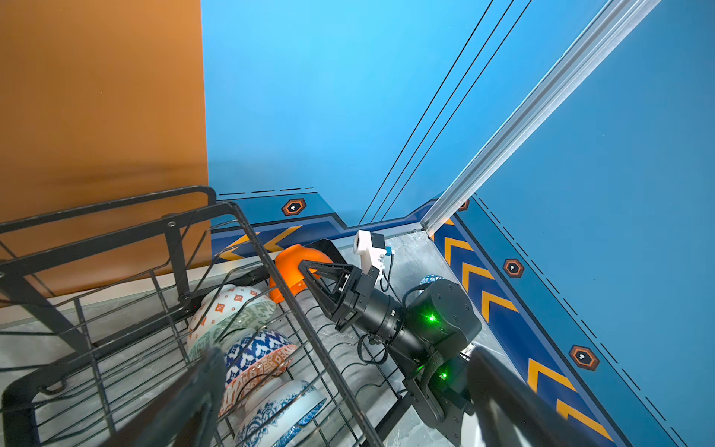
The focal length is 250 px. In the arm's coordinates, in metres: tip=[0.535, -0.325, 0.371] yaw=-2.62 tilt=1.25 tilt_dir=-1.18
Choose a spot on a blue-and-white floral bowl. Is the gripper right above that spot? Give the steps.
Blue-and-white floral bowl: pixel (279, 410)
Going straight down, the gripper lands at: (259, 433)
Error right in the picture ≈ 0.015 m
Error up in the picture ≈ 0.019 m
Picture right, in the arm's axes = (cos(yaw), sin(yaw)) = (cos(-2.62), sin(-2.62)) = (-0.867, -0.498)
Picture up, in the arm's axes = (-sin(yaw), cos(yaw)) = (0.498, -0.867)
Move = error right × picture right + error up × picture up = 0.015 × (-0.867, -0.498) + 0.019 × (0.498, -0.867) = (-0.004, -0.024) m
Goal = tip + move = (0.535, -0.325) + (-0.004, -0.024) = (0.531, -0.349) m
Length of the move = √((-0.004)² + (-0.024)²) = 0.024 m
Lined up (within 0.02 m)? 0.024 ≥ 0.02, so no
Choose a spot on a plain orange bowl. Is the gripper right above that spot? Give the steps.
Plain orange bowl: pixel (294, 274)
Going straight down, the gripper lands at: (259, 433)
Error right in the picture ≈ 0.011 m
Error up in the picture ≈ 0.178 m
Picture right, in the arm's axes = (cos(yaw), sin(yaw)) = (cos(-2.62), sin(-2.62)) = (-0.867, -0.498)
Picture up, in the arm's axes = (-sin(yaw), cos(yaw)) = (0.498, -0.867)
Move = error right × picture right + error up × picture up = 0.011 × (-0.867, -0.498) + 0.178 × (0.498, -0.867) = (0.079, -0.160) m
Goal = tip + move = (0.535, -0.325) + (0.079, -0.160) = (0.614, -0.485) m
Length of the move = √(0.079² + (-0.160)²) = 0.178 m
Lined up (within 0.02 m)? 0.178 ≥ 0.02, so no
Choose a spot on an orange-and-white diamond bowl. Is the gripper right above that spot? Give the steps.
Orange-and-white diamond bowl: pixel (228, 306)
Going straight down, the gripper lands at: (259, 433)
Error right in the picture ≈ -0.064 m
Error up in the picture ≈ 0.114 m
Picture right, in the arm's axes = (cos(yaw), sin(yaw)) = (cos(-2.62), sin(-2.62)) = (-0.867, -0.498)
Picture up, in the arm's axes = (-sin(yaw), cos(yaw)) = (0.498, -0.867)
Move = error right × picture right + error up × picture up = -0.064 × (-0.867, -0.498) + 0.114 × (0.498, -0.867) = (0.112, -0.067) m
Goal = tip + move = (0.535, -0.325) + (0.112, -0.067) = (0.647, -0.392) m
Length of the move = √(0.112² + (-0.067)²) = 0.131 m
Lined up (within 0.02 m)? 0.131 ≥ 0.02, so no
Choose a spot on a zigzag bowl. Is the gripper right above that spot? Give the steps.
Zigzag bowl: pixel (263, 352)
Going straight down, the gripper lands at: (259, 433)
Error right in the picture ≈ -0.013 m
Error up in the picture ≈ 0.069 m
Picture right, in the arm's axes = (cos(yaw), sin(yaw)) = (cos(-2.62), sin(-2.62)) = (-0.867, -0.498)
Picture up, in the arm's axes = (-sin(yaw), cos(yaw)) = (0.498, -0.867)
Move = error right × picture right + error up × picture up = -0.013 × (-0.867, -0.498) + 0.069 × (0.498, -0.867) = (0.046, -0.053) m
Goal = tip + move = (0.535, -0.325) + (0.046, -0.053) = (0.581, -0.378) m
Length of the move = √(0.046² + (-0.053)²) = 0.070 m
Lined up (within 0.02 m)? 0.070 ≥ 0.02, so no
